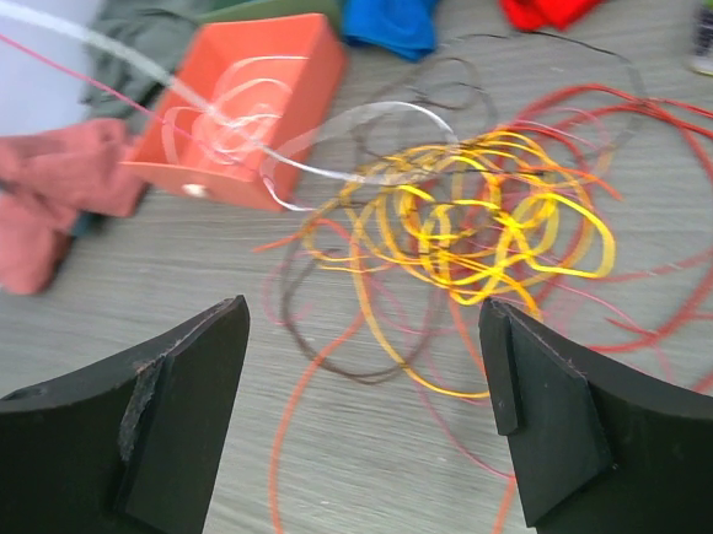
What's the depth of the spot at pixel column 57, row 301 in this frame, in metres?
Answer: 0.581 m
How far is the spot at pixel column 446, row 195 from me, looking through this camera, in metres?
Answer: 0.398 m
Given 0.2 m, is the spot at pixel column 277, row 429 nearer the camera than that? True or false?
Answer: False
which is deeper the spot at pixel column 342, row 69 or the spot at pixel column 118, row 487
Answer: The spot at pixel column 342, row 69
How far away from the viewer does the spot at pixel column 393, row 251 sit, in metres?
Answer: 0.396 m
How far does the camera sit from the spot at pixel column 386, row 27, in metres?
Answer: 0.455 m
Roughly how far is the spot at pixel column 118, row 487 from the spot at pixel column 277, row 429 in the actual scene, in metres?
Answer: 0.326 m
